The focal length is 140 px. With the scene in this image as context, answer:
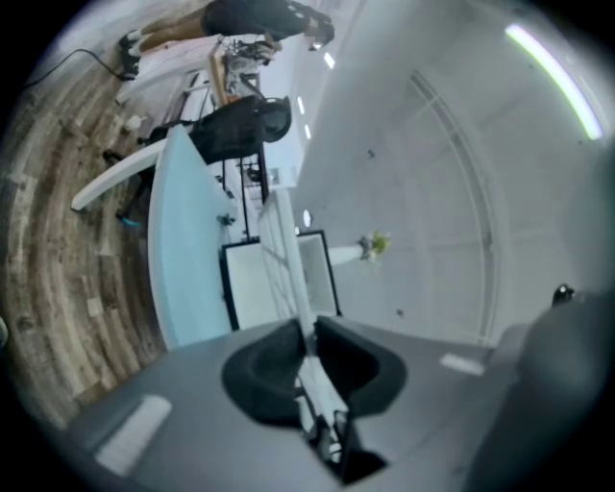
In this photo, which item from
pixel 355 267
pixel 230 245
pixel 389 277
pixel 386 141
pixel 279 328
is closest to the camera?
pixel 279 328

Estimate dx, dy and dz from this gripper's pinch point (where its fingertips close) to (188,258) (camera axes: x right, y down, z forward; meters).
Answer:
(-0.337, -0.019, 0.220)

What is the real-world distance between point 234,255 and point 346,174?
3264mm

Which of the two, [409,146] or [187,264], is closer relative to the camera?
[187,264]

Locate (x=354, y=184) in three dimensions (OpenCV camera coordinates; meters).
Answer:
(1.028, -1.406, 3.086)

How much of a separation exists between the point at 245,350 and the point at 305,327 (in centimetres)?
4.9

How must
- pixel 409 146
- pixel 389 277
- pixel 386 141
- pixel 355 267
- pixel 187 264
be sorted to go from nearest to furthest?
pixel 187 264
pixel 409 146
pixel 386 141
pixel 389 277
pixel 355 267

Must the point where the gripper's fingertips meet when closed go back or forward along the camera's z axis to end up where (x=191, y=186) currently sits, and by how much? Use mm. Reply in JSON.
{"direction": "forward", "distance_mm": 260}

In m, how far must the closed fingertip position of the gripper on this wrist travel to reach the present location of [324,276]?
0.54

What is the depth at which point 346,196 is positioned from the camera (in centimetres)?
344.5

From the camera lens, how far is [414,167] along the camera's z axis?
6.303 ft

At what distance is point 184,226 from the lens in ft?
1.06

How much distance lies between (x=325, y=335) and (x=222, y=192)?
820 mm

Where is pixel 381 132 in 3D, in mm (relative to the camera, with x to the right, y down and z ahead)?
(1358, -2145, 2158)

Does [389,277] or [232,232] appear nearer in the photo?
[232,232]

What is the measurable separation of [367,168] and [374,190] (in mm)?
479

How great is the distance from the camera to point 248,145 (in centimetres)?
51.6

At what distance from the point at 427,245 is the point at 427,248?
50 mm

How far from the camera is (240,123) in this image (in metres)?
0.51

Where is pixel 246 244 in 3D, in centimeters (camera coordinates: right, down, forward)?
(-25.4, -0.4, 56.2)

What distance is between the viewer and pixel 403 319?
249.1 centimetres

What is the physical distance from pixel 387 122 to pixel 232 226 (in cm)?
307.3

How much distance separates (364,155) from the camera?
2.54 m

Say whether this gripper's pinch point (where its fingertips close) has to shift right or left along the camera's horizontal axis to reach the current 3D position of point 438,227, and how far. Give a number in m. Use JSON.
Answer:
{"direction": "right", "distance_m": 2.073}

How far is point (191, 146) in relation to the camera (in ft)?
1.12

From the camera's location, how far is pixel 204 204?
1.519 feet

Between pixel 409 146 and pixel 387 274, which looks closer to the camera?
pixel 409 146
